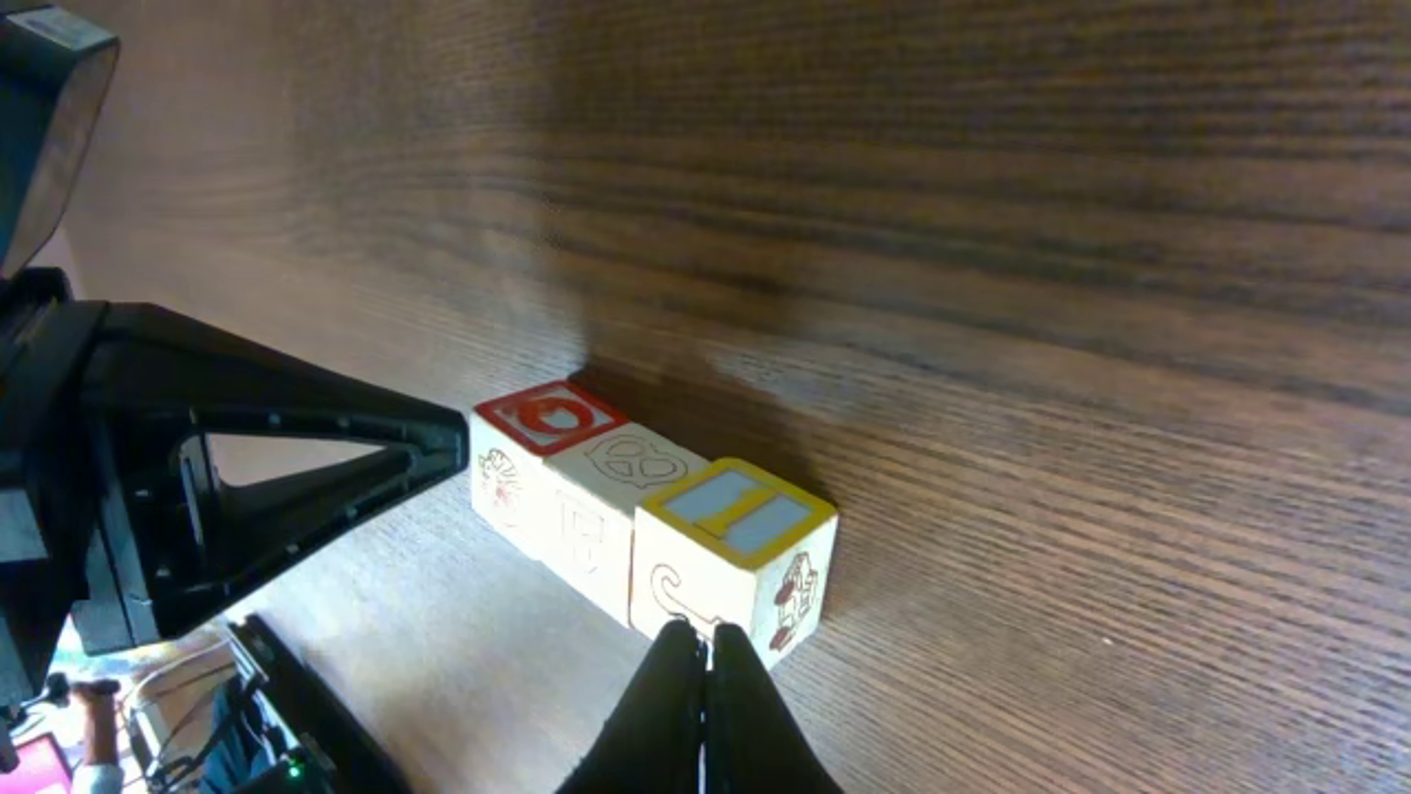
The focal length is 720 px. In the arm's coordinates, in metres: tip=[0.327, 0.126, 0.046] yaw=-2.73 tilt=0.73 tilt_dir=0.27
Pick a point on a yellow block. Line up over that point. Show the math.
Yellow block: at (739, 510)
Spot straight below the gripper: (902, 507)
Gap right in the image ≈ -0.026 m
Gap up in the image ≈ -0.004 m
Image right, in the arm's axes = (cos(yaw), sin(yaw)) = (cos(-2.73), sin(-2.73)) = (-0.916, -0.400)
Image up, in the arm's axes = (-sin(yaw), cos(yaw)) = (0.400, -0.916)
Move = gap right · image right + gap up · image up = -0.026 · (-0.916, -0.400) + (-0.004) · (0.400, -0.916) = (0.022, 0.014) m
New position = tip + move = (0.327, 0.126) + (0.022, 0.014) = (0.349, 0.140) m
Length of the move = √(0.022² + 0.014²) = 0.026 m
Already lined up (within 0.02 m)? 0.026 ≥ 0.02, so no
